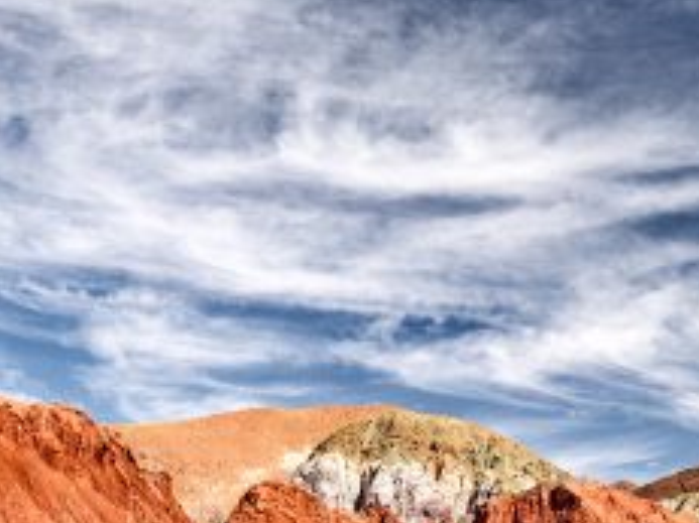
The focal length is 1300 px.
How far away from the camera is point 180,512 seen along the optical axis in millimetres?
54738

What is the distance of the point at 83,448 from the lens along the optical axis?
50.7 metres

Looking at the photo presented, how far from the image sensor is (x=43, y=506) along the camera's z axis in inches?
1820

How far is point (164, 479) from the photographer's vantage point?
56.3 metres
